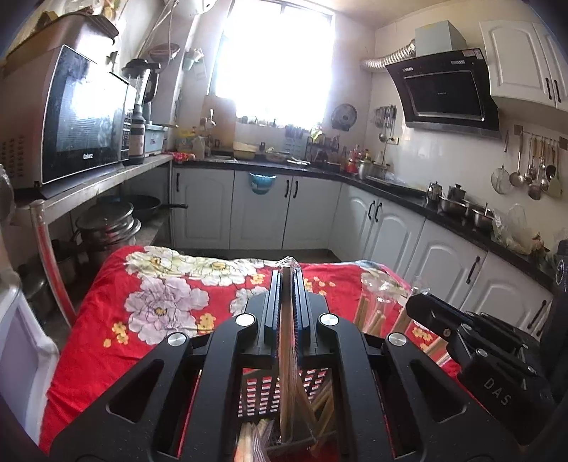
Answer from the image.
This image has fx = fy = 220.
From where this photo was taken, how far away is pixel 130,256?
426 millimetres
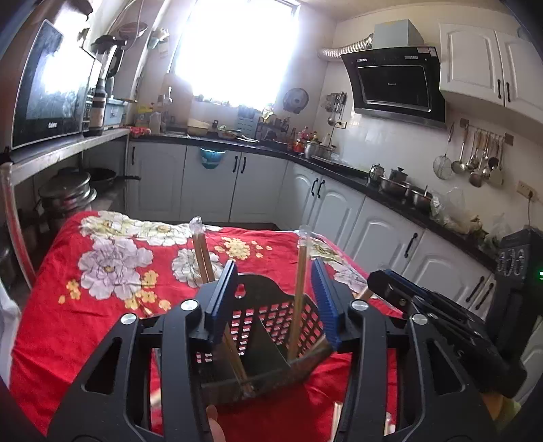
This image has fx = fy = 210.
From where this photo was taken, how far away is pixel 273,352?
176 millimetres
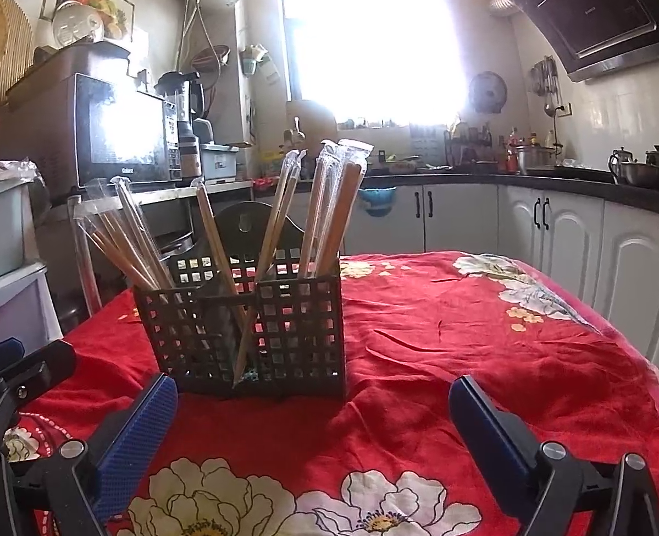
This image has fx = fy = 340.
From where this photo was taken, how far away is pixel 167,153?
886 millimetres
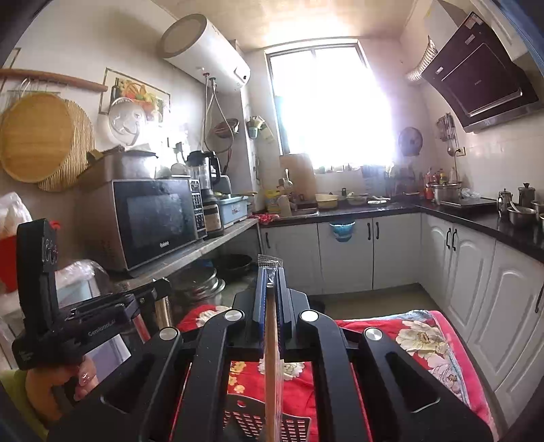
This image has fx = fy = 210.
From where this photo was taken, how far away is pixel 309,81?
1879 millimetres
